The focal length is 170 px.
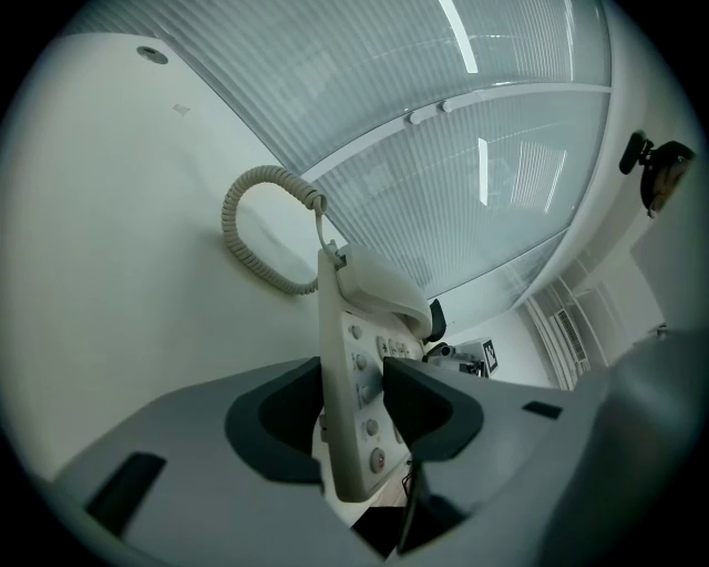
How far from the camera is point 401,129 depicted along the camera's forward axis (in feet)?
1.02

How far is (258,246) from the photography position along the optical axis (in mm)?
185

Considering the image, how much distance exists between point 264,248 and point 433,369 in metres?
0.21

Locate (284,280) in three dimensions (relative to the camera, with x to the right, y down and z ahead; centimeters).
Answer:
(-7.9, -0.1, 17.8)

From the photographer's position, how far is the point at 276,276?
17.0 cm

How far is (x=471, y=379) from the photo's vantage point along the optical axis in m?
0.06

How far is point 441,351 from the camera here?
0.912 feet

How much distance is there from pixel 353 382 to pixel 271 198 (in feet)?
0.94

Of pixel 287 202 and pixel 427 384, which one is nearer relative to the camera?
pixel 427 384

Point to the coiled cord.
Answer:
(229, 223)

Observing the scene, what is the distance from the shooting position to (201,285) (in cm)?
10.4

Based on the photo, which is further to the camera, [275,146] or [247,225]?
[275,146]

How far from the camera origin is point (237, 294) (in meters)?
0.13

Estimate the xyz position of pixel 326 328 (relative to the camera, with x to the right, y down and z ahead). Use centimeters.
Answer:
(-1.7, 2.8, 9.6)

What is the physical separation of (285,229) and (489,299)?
6.221ft

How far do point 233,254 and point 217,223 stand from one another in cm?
3.7

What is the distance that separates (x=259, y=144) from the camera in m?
0.25

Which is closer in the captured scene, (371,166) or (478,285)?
(371,166)
